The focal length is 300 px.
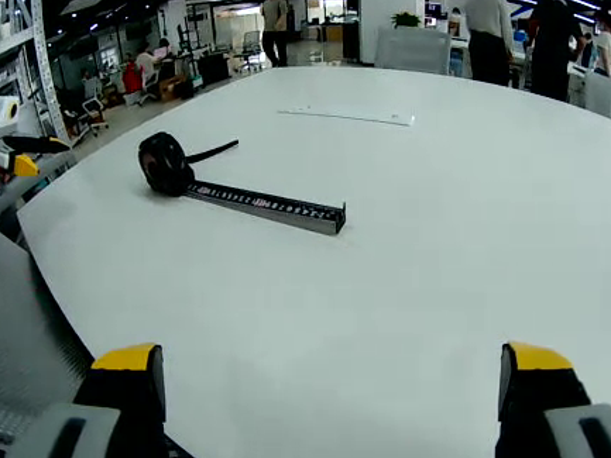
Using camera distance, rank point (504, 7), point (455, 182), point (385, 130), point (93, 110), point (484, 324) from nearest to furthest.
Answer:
1. point (484, 324)
2. point (455, 182)
3. point (385, 130)
4. point (504, 7)
5. point (93, 110)

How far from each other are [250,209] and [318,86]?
2.146 ft

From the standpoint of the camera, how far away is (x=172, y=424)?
0.168 metres

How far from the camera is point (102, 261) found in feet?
1.024

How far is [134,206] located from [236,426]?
358 mm

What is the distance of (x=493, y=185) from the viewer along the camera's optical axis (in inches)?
13.86

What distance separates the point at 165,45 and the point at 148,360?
6290 mm

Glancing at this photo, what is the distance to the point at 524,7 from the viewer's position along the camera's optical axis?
351.8 cm

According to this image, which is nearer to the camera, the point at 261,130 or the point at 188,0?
the point at 261,130

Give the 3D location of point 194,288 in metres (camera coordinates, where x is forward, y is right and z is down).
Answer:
(0.272, -0.108, 0.058)

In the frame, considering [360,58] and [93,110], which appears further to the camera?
[360,58]

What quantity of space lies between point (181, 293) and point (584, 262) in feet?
1.412

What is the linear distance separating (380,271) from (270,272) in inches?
4.03

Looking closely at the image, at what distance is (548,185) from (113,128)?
15.521 ft

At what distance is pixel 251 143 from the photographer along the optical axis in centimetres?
53.1

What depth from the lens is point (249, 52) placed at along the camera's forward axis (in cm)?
486.1

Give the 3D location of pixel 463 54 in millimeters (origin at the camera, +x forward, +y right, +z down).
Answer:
(2264, 1532, -1720)

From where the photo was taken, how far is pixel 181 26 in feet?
15.801

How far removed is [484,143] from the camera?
456mm

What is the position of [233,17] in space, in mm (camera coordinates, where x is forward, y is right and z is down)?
(4892, -1603, -4294)

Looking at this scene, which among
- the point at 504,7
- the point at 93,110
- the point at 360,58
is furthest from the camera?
the point at 360,58

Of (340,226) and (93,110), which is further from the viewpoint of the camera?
(93,110)

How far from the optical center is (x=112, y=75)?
4.612m
